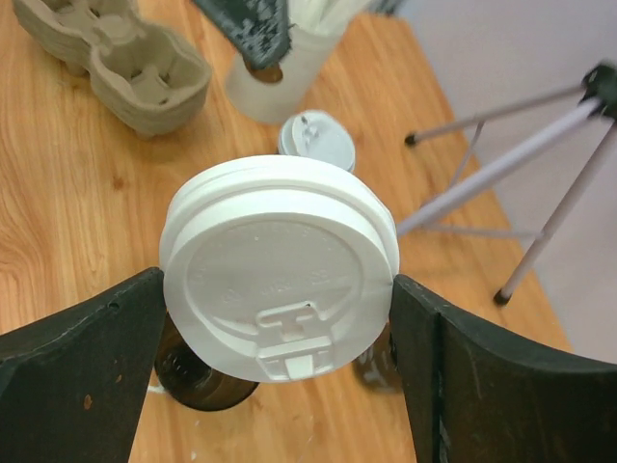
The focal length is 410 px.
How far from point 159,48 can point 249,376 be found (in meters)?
0.42

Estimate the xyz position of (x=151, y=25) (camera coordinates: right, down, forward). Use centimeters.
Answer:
(-16.8, -22.0, 43.3)

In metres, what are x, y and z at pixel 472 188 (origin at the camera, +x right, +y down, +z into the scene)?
(0.157, -0.041, 0.402)

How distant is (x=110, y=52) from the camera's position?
0.41 meters

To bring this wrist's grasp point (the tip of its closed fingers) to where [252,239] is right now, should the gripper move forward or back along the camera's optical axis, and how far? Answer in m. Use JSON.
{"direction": "back", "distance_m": 0.026}

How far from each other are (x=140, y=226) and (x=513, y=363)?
1.346 feet

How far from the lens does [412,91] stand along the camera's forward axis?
2.423ft

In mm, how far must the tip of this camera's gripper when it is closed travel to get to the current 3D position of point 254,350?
26

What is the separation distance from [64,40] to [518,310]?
665 millimetres

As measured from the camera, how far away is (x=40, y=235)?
0.38m

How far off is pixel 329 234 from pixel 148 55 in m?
0.42

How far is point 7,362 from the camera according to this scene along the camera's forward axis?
67 millimetres

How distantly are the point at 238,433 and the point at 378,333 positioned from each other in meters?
0.29

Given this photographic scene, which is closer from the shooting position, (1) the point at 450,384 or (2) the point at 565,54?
(1) the point at 450,384

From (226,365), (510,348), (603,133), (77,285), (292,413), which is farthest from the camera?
(603,133)

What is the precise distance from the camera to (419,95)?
74.1cm

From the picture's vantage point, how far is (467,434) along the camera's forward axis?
3.24 inches

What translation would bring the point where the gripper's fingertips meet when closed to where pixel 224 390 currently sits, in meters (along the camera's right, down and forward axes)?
(-0.051, 0.100, 0.153)

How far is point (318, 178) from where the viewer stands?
12.1 centimetres

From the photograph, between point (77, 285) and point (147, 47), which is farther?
point (147, 47)

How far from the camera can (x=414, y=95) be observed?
0.73m

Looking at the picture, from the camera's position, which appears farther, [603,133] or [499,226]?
[499,226]

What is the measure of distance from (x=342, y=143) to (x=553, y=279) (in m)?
0.43

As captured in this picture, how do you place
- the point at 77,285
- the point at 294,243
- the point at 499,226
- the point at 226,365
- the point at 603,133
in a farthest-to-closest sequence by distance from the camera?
the point at 499,226, the point at 603,133, the point at 77,285, the point at 226,365, the point at 294,243

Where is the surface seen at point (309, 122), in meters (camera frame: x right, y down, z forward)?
(0.001, -0.117, 0.441)

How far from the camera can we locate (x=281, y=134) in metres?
0.43

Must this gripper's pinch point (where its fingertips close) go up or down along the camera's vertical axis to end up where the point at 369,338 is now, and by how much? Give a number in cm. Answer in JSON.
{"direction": "down", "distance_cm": 2.0}
